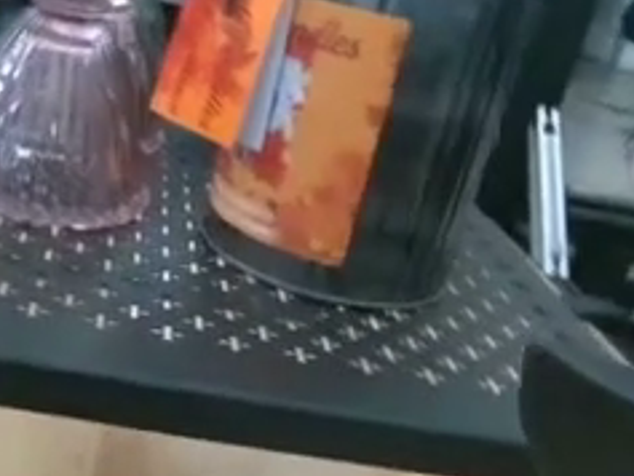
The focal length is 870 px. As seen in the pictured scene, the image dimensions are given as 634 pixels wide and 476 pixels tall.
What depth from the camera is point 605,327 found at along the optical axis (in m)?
0.657

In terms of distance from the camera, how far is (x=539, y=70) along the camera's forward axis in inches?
30.75

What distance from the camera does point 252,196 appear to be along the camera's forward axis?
0.244 m

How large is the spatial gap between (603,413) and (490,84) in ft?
0.514

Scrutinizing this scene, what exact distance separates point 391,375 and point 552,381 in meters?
0.106

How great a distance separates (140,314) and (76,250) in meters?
0.037

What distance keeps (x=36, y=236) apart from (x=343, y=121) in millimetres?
88

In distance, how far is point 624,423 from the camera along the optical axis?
9.5cm

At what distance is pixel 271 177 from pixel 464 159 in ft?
0.172

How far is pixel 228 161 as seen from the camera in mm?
249

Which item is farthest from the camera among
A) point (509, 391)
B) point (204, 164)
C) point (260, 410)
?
point (204, 164)

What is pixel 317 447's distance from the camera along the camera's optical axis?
0.632ft

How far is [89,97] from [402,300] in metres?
0.105

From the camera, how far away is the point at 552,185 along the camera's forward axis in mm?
764

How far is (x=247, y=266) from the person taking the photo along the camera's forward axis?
248mm

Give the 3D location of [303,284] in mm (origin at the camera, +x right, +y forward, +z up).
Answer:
(-5, 243, -13)

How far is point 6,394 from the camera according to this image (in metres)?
0.176

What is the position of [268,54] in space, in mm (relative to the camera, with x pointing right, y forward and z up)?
(-13, 232, 49)

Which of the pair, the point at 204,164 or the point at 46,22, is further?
the point at 204,164

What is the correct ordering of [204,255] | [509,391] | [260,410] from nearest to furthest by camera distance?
[260,410] → [509,391] → [204,255]

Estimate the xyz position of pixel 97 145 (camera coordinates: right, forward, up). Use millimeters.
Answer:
(-63, 244, 27)

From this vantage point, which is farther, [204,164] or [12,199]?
[204,164]

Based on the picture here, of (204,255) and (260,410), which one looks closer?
(260,410)
